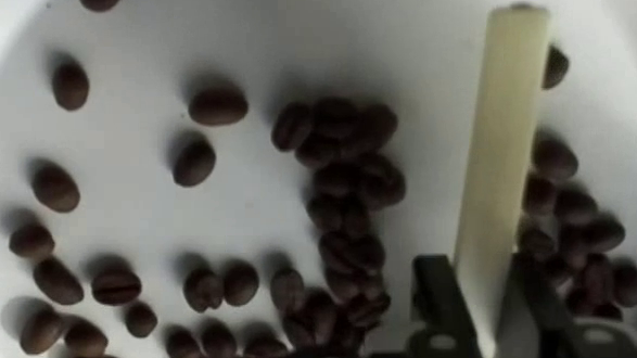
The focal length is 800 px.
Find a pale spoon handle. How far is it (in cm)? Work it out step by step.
Position in the image: (504, 133)
Edge pixels: (467, 168), (526, 177)
Size in pixels = √((526 - 467)² + (177 - 168)²) = 60 px
Physical size ≈ 1.1 cm
Distance = focal length × physical size / size in pixels = 800 × 1.1 / 60 = 14.7 cm
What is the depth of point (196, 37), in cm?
16.1
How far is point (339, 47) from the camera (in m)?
0.165
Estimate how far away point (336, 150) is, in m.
0.174
